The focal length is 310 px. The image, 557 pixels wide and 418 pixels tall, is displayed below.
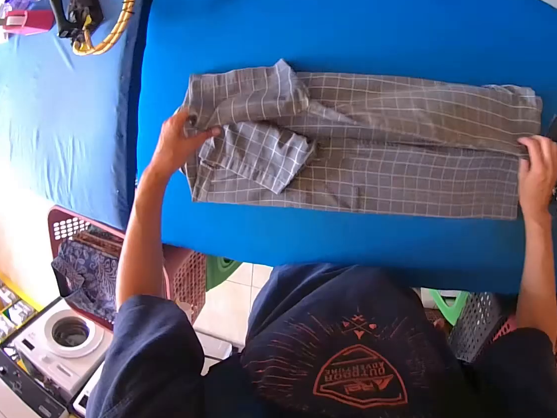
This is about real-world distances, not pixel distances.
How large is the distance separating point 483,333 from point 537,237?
496 millimetres

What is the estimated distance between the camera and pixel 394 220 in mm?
566

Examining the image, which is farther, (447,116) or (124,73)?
(124,73)

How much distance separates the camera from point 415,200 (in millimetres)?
549

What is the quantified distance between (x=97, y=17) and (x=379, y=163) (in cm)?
74.1

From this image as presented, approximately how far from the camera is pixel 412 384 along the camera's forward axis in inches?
8.56

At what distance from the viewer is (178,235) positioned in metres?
0.669

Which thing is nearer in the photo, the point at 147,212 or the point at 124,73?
the point at 147,212

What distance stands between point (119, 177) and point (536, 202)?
0.865 m

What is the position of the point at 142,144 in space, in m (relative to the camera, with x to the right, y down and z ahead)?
(-0.308, -0.136, 0.635)

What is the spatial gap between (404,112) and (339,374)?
379 millimetres

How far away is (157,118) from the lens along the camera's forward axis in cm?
60.2

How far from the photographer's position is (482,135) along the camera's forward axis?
1.366 ft

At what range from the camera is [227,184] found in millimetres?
607

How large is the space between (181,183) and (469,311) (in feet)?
3.112

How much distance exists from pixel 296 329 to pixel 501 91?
49.9 cm

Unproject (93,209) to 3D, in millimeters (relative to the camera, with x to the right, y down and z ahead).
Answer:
(-504, 16, 726)

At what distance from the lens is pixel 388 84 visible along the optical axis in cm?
46.6

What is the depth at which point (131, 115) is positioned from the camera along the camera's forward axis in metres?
0.626

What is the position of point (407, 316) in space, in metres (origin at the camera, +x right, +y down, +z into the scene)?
(0.140, 0.124, 0.309)
